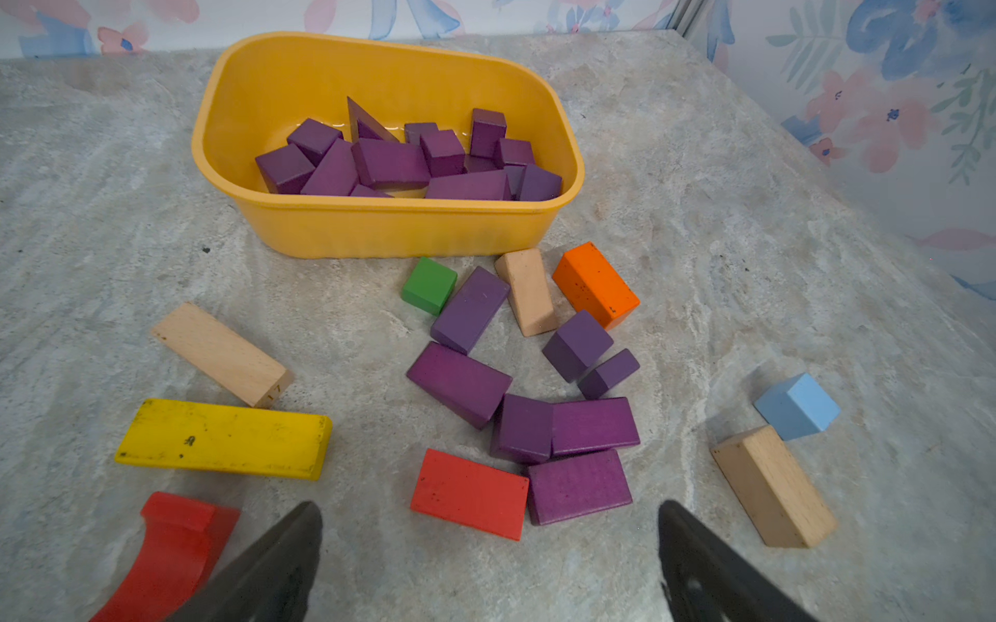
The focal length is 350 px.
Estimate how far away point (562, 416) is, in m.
0.217
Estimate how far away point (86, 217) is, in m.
0.232
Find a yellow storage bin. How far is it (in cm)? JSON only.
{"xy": [377, 228], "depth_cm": 22.1}
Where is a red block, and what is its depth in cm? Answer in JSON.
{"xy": [468, 493], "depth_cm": 18.7}
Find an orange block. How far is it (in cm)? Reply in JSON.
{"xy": [595, 285], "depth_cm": 25.1}
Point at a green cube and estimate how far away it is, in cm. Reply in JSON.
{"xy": [429, 285], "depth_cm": 24.2}
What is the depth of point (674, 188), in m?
0.372
